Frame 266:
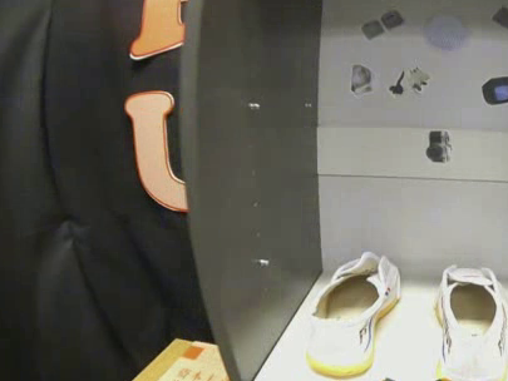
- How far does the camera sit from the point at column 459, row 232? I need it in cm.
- Roughly 51.0 cm from the viewpoint.
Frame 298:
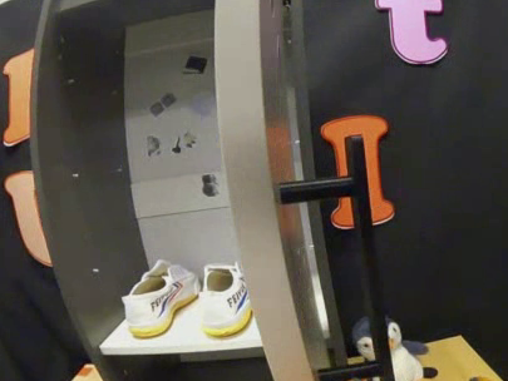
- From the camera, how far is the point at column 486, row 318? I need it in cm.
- Approximately 97.5 cm.
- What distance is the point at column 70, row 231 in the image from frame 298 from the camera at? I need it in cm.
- Close to 57.2 cm.
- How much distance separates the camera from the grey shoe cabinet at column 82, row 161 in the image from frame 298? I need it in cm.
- About 63.6 cm from the camera.
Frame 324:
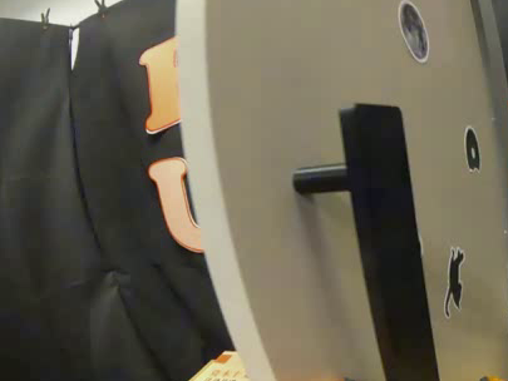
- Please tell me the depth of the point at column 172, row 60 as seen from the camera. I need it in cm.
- Approximately 117.5 cm.
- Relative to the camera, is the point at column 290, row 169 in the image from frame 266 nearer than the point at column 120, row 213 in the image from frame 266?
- Yes.
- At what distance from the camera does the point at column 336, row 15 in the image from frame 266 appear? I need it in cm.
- Close to 53.2 cm.
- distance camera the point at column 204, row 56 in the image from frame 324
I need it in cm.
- Close to 11.6 cm.
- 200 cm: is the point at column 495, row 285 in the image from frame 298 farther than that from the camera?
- No.
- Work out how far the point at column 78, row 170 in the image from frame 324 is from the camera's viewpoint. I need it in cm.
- It's 129.4 cm away.
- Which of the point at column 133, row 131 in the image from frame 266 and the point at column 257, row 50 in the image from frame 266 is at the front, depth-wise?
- That's the point at column 257, row 50 in the image from frame 266.
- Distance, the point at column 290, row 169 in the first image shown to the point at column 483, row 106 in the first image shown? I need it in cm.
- That's roughly 27.3 cm.
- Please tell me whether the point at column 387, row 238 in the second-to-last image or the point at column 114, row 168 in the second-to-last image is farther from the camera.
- I think the point at column 387, row 238 in the second-to-last image.
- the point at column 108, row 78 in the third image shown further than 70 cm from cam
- Yes.
